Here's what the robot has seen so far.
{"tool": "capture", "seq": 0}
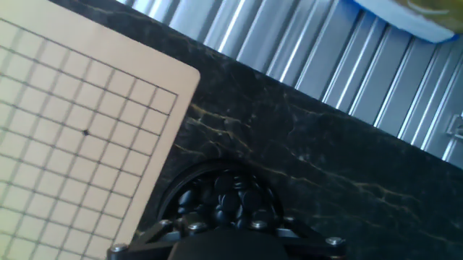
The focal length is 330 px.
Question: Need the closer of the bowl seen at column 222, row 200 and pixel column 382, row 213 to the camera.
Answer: bowl seen at column 222, row 200

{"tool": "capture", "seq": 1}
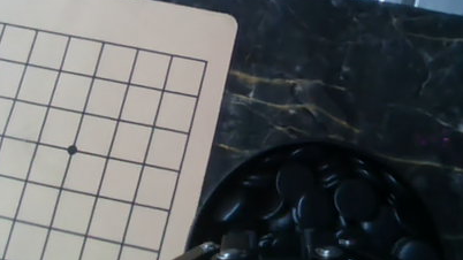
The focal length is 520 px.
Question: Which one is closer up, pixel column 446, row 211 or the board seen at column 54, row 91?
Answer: pixel column 446, row 211

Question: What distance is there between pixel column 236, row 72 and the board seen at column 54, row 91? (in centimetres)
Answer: 11.7

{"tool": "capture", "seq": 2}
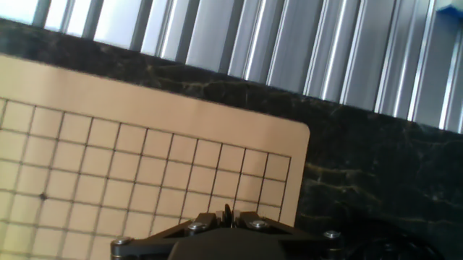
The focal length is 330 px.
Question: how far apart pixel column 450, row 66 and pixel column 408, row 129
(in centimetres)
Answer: 8.7

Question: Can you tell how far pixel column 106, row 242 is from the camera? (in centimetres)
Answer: 27.8

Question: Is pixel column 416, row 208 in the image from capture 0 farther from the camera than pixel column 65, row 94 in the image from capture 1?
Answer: Yes

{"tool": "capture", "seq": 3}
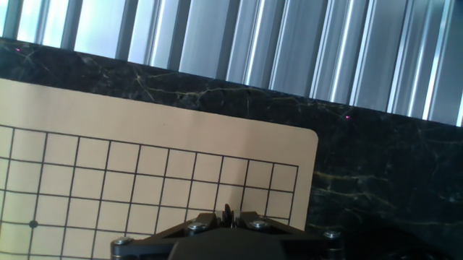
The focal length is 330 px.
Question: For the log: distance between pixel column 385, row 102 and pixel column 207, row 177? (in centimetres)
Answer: 17.9

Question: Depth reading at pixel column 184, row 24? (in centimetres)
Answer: 26.8

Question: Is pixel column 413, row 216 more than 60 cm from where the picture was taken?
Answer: No

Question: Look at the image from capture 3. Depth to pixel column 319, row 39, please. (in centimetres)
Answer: 29.1

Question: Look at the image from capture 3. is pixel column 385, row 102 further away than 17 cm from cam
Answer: Yes

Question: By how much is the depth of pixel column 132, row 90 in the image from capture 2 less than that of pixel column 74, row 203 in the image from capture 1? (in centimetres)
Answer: 4.7

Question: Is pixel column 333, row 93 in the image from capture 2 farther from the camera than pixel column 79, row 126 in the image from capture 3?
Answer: Yes

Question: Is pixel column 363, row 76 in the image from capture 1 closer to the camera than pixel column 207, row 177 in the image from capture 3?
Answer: No

